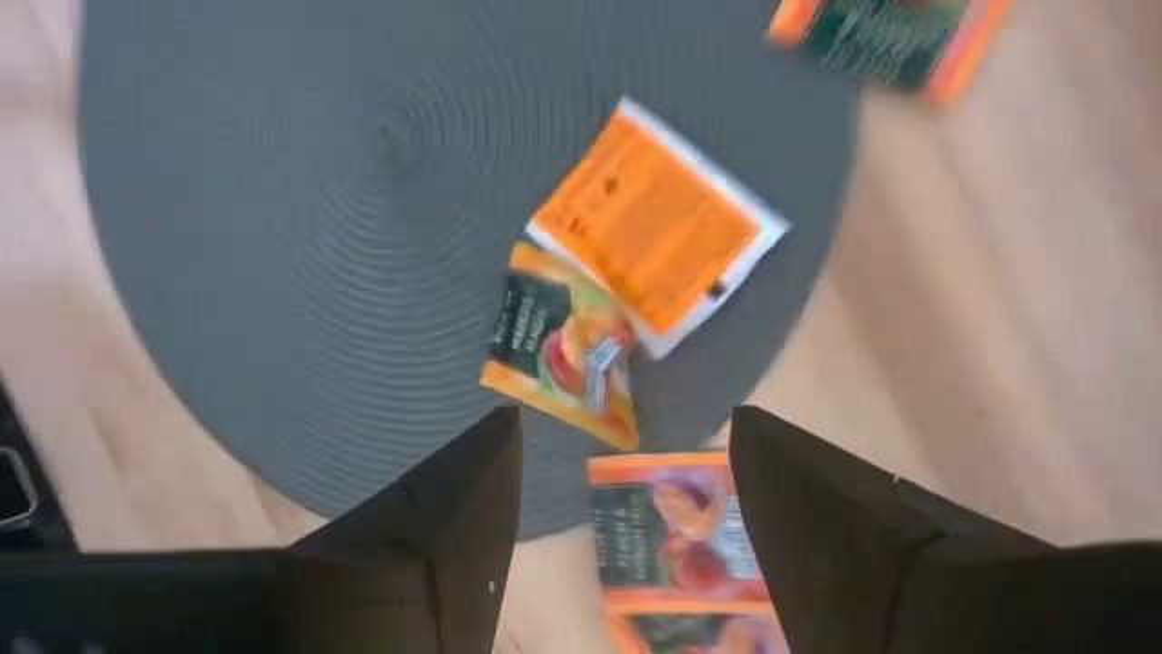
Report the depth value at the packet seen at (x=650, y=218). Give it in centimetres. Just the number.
22.1

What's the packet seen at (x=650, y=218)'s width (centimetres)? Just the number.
7.7

